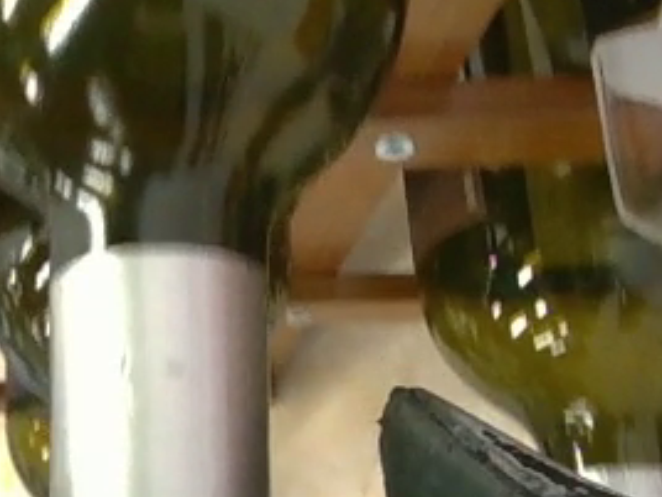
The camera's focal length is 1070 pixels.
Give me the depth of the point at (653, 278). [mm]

243 mm

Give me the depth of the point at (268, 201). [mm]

141 mm

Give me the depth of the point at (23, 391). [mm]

328 mm

